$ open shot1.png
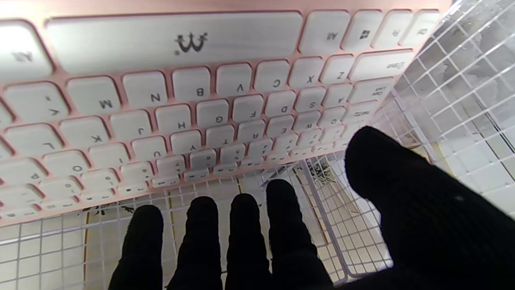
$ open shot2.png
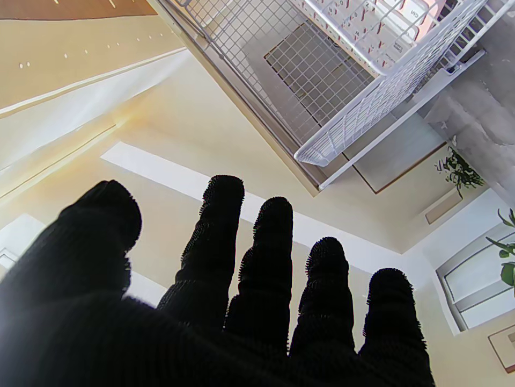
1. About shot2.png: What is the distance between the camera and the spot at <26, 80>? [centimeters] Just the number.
79.9
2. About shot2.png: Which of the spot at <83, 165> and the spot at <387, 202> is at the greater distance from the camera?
spot at <83, 165>
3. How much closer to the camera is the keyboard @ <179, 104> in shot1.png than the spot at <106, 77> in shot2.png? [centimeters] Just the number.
59.5
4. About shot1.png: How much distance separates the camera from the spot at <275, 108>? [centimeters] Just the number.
12.6
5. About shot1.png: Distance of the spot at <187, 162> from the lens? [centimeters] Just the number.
13.9
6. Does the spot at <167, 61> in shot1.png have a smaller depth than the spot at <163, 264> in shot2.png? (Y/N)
Y
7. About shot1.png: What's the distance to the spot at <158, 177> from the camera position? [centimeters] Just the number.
14.2
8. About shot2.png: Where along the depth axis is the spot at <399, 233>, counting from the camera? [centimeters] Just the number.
50.1
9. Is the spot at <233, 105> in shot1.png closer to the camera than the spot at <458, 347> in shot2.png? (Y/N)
Y
